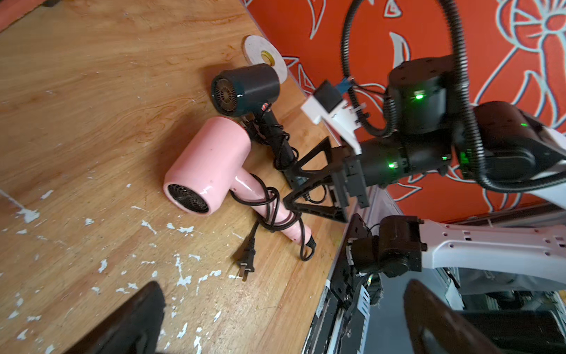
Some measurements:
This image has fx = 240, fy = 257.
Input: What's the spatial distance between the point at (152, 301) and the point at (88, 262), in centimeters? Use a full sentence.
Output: The segment joining the point at (152, 301) and the point at (88, 262) has a length of 20.5 cm.
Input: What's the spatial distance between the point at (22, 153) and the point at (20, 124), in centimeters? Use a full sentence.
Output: The segment joining the point at (22, 153) and the point at (20, 124) has a length of 2.9 cm.
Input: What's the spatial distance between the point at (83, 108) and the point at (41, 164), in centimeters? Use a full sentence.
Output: The segment joining the point at (83, 108) and the point at (41, 164) has a length of 7.4 cm.
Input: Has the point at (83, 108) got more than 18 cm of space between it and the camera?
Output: Yep
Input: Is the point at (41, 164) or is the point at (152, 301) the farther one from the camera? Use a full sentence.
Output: Between the point at (41, 164) and the point at (152, 301), the more distant from the lens is the point at (41, 164).
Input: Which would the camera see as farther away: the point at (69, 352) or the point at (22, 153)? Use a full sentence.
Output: Ranking the point at (69, 352) and the point at (22, 153) by depth, the farther comes out as the point at (22, 153).
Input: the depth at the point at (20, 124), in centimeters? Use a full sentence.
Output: The camera is separated from the point at (20, 124) by 23.0 cm.
